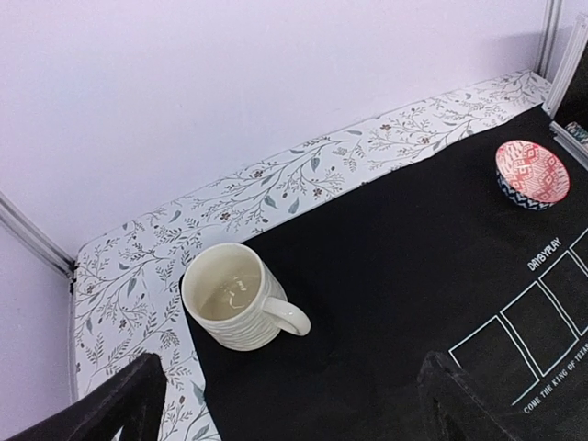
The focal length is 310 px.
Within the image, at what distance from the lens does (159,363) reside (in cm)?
9.3

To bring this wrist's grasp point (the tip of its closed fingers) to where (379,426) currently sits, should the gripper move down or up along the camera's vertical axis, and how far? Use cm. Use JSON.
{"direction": "down", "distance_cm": 15.6}

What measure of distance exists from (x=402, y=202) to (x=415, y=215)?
0.028m

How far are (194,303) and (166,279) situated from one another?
134 millimetres

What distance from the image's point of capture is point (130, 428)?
7.3 cm

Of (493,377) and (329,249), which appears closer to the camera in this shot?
(493,377)

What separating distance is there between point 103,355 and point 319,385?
0.300 metres

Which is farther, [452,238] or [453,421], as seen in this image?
[452,238]

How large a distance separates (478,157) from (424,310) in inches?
10.81

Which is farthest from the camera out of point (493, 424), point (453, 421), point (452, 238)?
point (452, 238)

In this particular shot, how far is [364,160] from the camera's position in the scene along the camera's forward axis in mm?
480

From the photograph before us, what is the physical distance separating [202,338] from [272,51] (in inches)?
15.28

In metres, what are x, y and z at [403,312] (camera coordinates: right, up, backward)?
(0.125, -0.107, -0.322)

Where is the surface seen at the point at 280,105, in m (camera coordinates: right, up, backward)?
(-0.016, 0.172, -0.462)

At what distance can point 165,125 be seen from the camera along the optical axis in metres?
0.414

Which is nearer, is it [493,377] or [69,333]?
[493,377]

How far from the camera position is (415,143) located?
48.1cm

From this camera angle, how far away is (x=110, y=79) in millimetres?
334

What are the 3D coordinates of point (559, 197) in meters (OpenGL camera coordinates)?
(0.348, 0.025, -0.301)

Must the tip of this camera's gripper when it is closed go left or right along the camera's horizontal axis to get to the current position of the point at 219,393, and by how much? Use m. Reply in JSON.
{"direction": "left", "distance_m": 0.080}

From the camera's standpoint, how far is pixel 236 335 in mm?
293

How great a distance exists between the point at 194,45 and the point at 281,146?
22.6 cm

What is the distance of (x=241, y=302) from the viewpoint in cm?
35.0

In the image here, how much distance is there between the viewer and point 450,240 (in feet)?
1.186

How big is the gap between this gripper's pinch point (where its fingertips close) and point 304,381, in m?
0.238

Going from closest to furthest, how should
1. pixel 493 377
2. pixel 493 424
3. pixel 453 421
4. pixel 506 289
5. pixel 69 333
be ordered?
pixel 493 424 → pixel 453 421 → pixel 493 377 → pixel 506 289 → pixel 69 333

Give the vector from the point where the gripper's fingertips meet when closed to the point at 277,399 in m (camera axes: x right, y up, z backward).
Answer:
(-0.014, -0.140, -0.197)
